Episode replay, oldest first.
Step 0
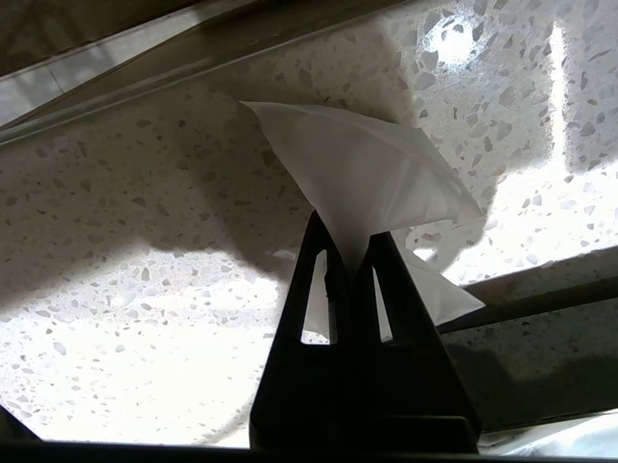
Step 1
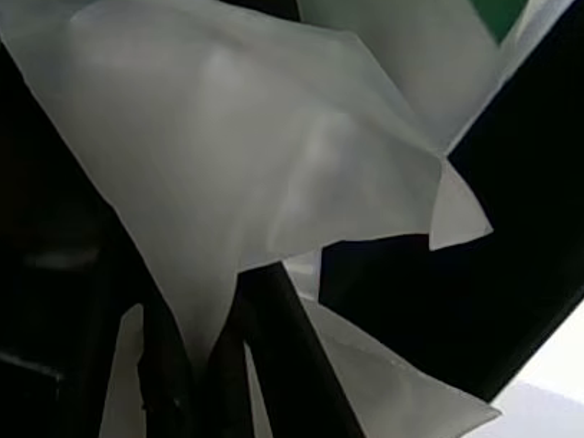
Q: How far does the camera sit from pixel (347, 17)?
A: 5.1 in.
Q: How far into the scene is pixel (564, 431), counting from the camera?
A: 15.1 in.
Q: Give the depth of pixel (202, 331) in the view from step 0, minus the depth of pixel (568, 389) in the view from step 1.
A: -9.8 in.
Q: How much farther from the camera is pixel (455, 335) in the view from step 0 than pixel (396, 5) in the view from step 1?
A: 1.2 in.
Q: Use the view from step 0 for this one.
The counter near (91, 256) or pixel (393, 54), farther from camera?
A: The counter near (91, 256).
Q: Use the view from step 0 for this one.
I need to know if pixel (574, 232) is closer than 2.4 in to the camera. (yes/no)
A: No.
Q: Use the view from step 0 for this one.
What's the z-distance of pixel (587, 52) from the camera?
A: 4.4 in.
